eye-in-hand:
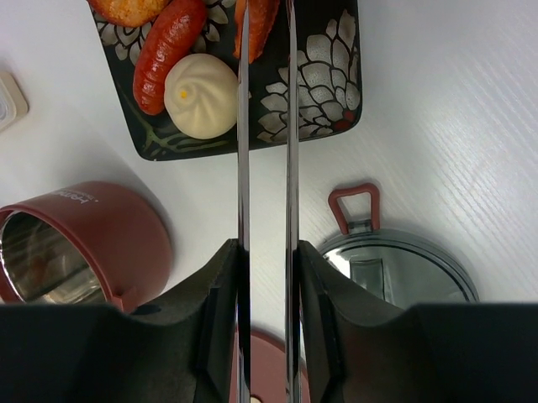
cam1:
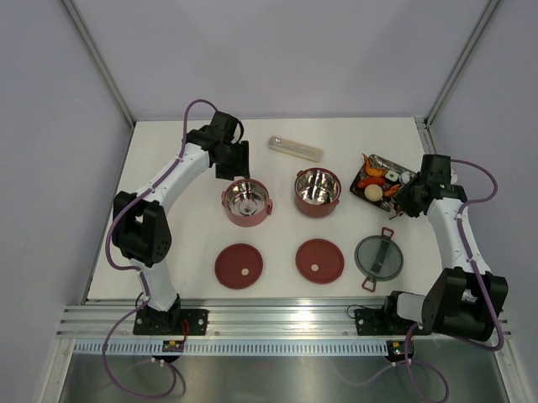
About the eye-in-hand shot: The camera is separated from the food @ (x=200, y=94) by 220 mm.
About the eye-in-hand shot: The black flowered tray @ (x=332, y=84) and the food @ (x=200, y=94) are 88 mm apart.
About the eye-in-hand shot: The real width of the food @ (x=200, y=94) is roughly 52 mm.
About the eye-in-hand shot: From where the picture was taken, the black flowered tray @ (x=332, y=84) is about 216 mm away.
